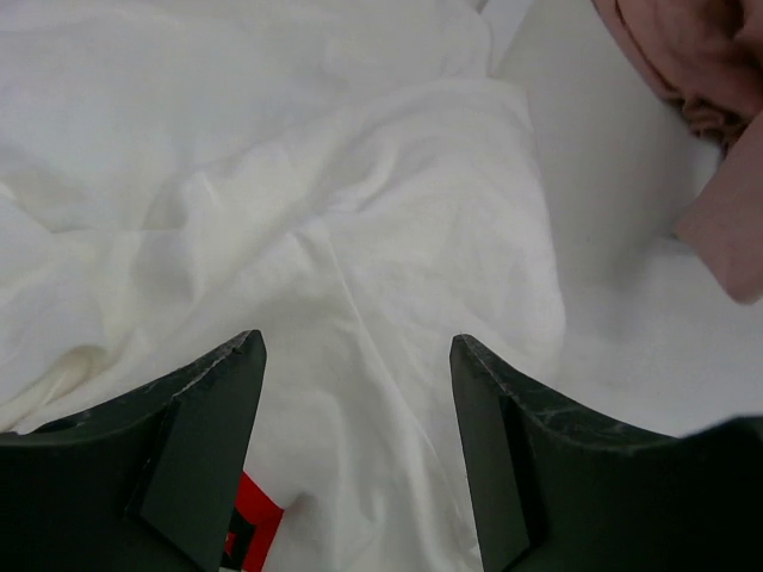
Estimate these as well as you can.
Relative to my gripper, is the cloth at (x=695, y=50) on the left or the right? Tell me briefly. To line up with the cloth at (x=695, y=50), the gripper must shift right.
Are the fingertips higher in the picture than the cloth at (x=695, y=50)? No.
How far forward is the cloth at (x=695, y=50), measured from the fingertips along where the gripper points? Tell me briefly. The gripper's remaining advance to be level with the cloth at (x=695, y=50) is 322 mm.
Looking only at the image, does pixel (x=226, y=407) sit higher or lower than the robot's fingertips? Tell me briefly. In the image, pixel (x=226, y=407) appears lower than the robot's fingertips.
